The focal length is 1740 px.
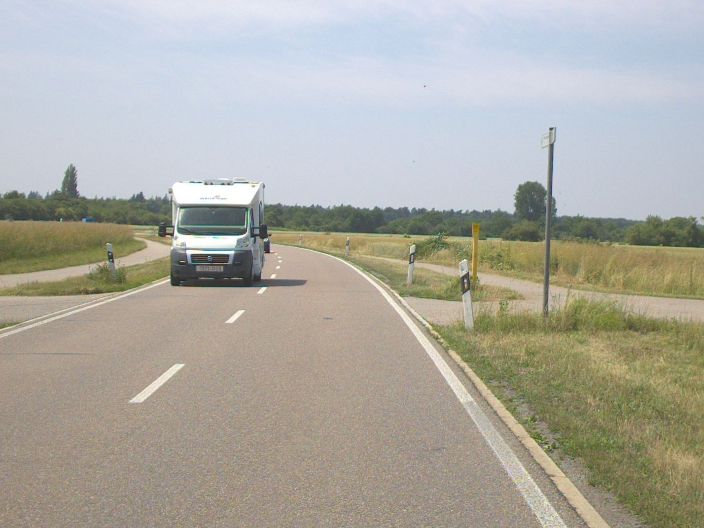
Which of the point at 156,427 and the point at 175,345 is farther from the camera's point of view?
the point at 175,345

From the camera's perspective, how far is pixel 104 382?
1658 centimetres

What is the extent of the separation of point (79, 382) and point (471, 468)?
6.57 m

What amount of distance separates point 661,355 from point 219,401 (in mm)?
7566

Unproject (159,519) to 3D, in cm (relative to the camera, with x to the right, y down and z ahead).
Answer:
(-100, 131, 902)

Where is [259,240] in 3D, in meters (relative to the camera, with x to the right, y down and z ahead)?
(-2.36, -0.59, 44.40)

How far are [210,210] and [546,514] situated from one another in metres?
40.4

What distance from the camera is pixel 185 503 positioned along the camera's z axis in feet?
31.2

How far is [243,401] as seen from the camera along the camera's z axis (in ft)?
49.3

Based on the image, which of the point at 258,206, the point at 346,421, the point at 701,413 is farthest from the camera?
the point at 258,206

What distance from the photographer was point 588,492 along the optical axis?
10.3 m

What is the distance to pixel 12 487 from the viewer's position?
398 inches

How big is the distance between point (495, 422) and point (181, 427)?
2433 millimetres

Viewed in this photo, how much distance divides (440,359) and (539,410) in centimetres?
475

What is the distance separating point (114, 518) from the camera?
9.02 m

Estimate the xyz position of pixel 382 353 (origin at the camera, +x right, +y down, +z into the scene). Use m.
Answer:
(0.36, 1.05, 20.61)

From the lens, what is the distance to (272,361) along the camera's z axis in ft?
62.3

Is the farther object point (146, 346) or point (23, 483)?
point (146, 346)

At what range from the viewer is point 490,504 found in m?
9.58

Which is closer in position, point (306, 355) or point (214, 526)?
point (214, 526)

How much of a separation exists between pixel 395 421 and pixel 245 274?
30785 mm

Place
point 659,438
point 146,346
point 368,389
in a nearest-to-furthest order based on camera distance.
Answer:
point 659,438
point 368,389
point 146,346

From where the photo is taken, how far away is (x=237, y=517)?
9.15m
